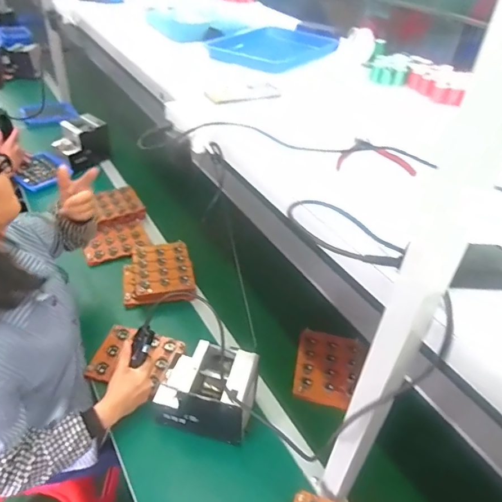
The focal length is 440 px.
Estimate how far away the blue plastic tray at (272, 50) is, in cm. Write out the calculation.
Edges: (208, 42), (324, 56)
Actual span: about 32.7 cm
Span in pixels = sqrt((324 - 208)^2 + (56 - 42)^2) = 117 px
Distance from the camera = focal length * actual span / span in pixels = 440 * 32.7 / 117 = 123.0 cm
